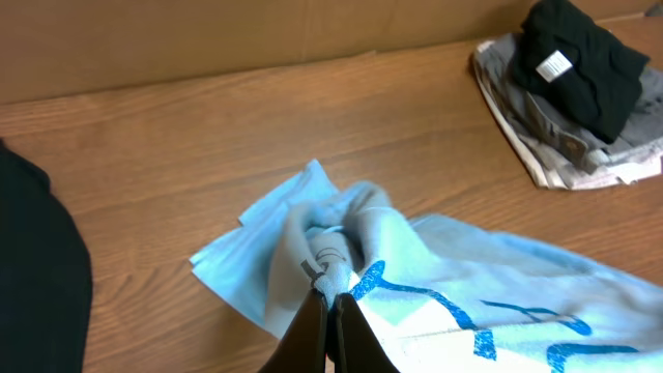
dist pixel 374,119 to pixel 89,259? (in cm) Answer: 41.7 cm.
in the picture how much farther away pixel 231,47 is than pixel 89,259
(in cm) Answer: 6.6 cm.
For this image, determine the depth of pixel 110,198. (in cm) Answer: 41.6 cm.
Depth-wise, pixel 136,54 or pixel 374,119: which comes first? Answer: Pixel 136,54.
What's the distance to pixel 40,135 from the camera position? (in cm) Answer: 42.4 cm.
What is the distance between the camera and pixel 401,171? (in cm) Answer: 50.0 cm.
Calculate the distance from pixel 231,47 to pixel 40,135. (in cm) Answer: 26.7 cm.
